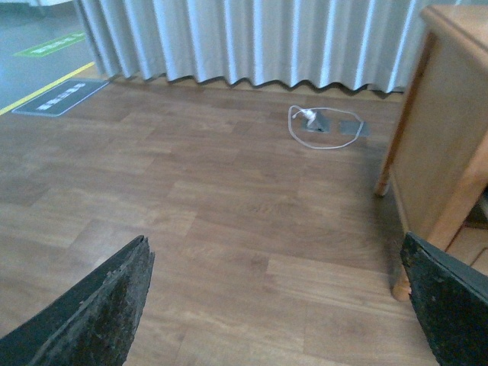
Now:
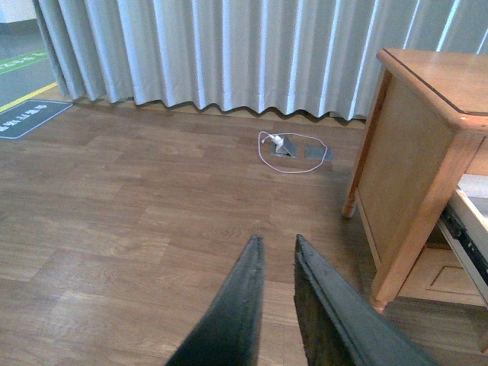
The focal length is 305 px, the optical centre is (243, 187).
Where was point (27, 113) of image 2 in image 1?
[68, 92]
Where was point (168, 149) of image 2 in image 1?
[198, 124]
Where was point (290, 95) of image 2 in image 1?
[324, 67]
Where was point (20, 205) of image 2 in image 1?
[61, 178]
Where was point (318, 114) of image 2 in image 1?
[354, 87]
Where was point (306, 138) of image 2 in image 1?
[341, 112]
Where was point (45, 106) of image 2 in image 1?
[83, 84]
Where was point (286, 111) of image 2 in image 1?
[320, 84]
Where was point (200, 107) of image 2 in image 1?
[231, 81]
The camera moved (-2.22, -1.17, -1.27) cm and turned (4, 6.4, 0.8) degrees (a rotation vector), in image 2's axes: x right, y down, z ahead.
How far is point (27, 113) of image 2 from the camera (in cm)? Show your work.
Match in image 1: (68, 92)
Lens distortion: small
Without the rotation = (68, 92) rotated by (-4, -6.4, -0.8) degrees = (22, 112)
Parallax in x = 22 - 27 = -5 px, too small to triangulate
Depth by eye ~ 166.2 cm
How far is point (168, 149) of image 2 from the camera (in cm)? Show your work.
Match in image 1: (198, 124)
Lens distortion: small
Without the rotation = (198, 124) rotated by (-4, -6.4, -0.8) degrees = (162, 146)
Parallax in x = 162 - 168 = -6 px, too small to triangulate
Depth by eye ~ 137.7 cm
